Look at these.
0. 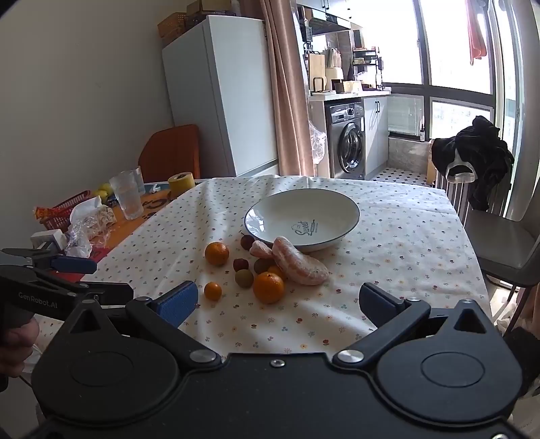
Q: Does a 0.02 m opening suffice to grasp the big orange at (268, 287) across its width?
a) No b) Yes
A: a
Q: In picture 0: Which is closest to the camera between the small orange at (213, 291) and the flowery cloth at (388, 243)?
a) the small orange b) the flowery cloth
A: a
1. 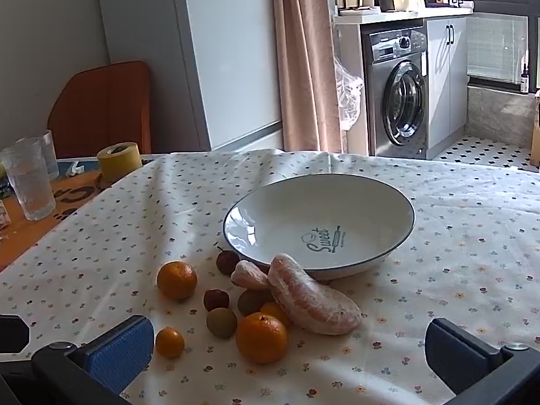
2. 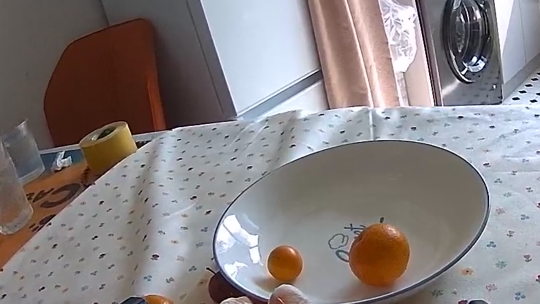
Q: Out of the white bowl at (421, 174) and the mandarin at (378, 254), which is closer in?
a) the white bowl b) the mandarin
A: b
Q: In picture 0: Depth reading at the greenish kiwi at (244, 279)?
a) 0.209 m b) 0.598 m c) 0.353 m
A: c
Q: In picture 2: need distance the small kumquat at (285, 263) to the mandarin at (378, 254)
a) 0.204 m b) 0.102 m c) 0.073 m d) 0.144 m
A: c
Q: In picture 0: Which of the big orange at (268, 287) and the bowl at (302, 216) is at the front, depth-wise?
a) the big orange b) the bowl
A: a
